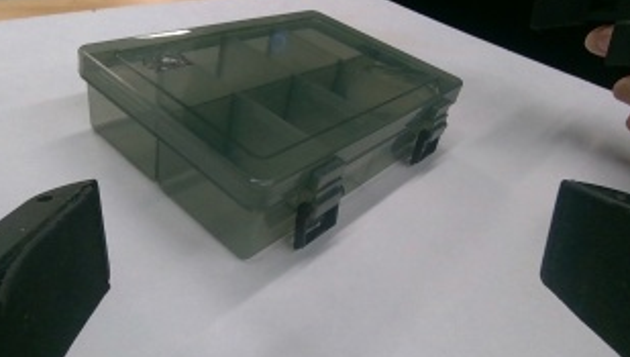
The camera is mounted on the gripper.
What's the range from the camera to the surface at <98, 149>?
22.5 cm.
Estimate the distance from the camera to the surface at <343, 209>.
23.9 cm.
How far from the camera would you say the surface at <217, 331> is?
16.2 cm.
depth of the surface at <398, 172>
28.3 cm.
